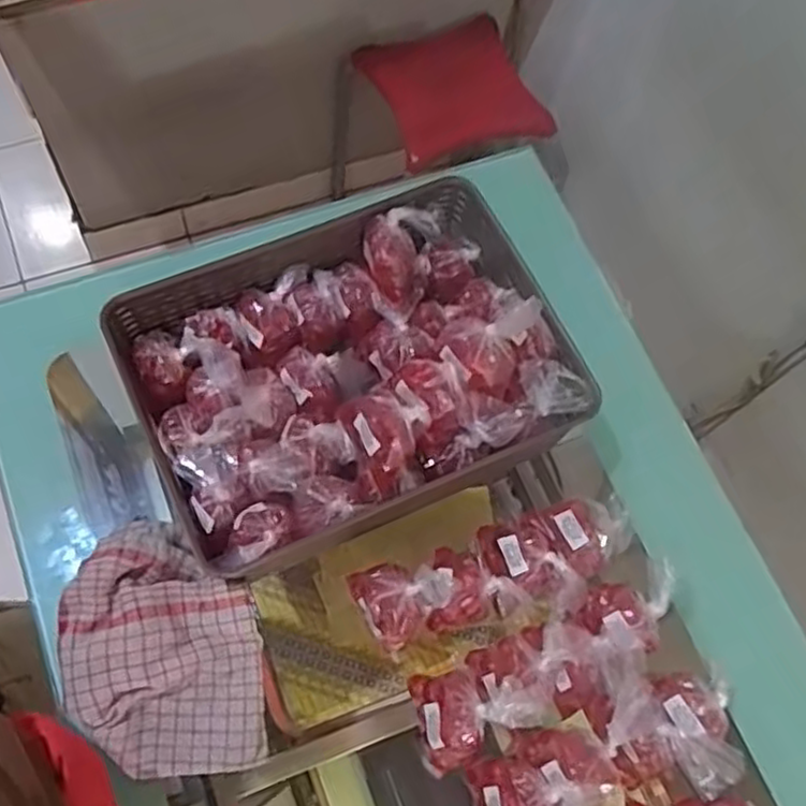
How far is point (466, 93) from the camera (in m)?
1.301
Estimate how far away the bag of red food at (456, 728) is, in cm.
56.3
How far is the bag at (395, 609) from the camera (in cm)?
59.0
